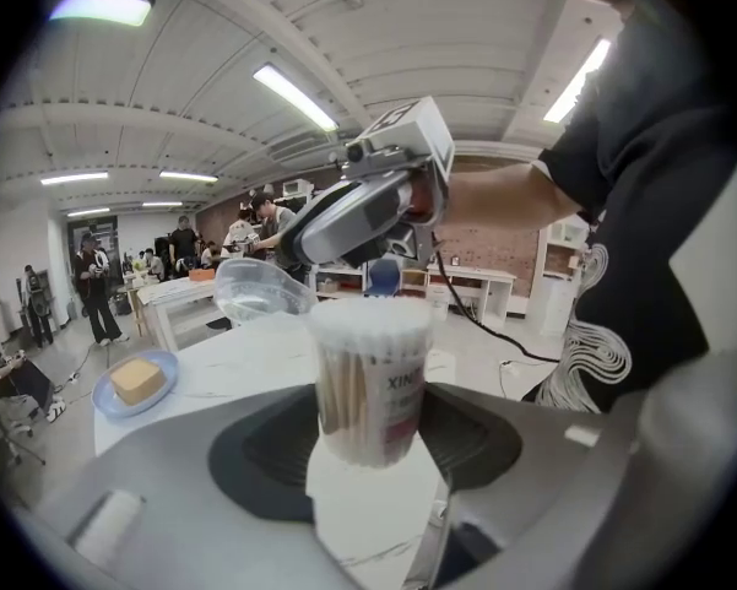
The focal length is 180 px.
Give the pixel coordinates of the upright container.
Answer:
(372, 378)

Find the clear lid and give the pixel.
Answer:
(259, 292)

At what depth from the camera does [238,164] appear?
3017mm

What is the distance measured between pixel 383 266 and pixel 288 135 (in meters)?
2.66

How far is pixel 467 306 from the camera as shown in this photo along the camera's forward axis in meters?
2.83

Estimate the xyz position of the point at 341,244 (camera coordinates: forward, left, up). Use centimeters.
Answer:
(11.2, 1.7, 3.1)

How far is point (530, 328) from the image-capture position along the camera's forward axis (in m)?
2.29

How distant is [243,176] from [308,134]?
102.85 inches

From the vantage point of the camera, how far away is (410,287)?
319.9cm

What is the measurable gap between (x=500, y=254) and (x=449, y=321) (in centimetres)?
139.4

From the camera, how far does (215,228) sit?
4.71 meters

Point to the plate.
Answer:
[106, 402]

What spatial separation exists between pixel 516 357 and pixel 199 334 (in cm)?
376.4

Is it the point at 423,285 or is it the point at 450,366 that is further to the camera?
the point at 423,285

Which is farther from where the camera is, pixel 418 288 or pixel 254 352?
pixel 418 288

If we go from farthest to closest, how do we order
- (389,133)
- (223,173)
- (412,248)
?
(223,173), (412,248), (389,133)

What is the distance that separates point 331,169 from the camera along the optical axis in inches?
122.76

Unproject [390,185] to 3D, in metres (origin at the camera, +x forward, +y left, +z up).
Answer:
(0.120, -0.016, 0.077)

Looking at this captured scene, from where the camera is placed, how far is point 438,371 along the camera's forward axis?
16.28 inches

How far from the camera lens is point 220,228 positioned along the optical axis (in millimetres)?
4614
